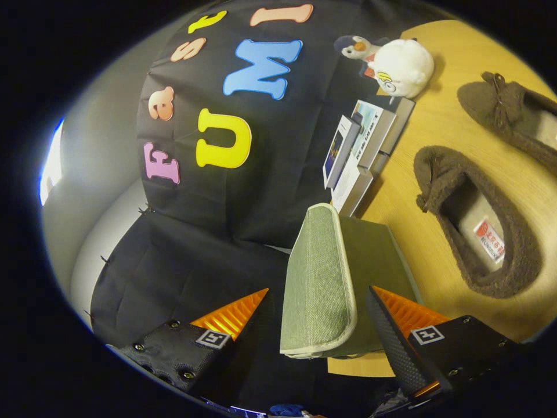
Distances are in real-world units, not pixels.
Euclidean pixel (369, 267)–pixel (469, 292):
0.148 m
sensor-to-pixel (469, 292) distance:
0.116 m
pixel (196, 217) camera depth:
1.197 m
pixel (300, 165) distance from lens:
0.852 m
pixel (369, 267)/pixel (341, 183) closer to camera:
pixel (369, 267)
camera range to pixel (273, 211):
1.053 m
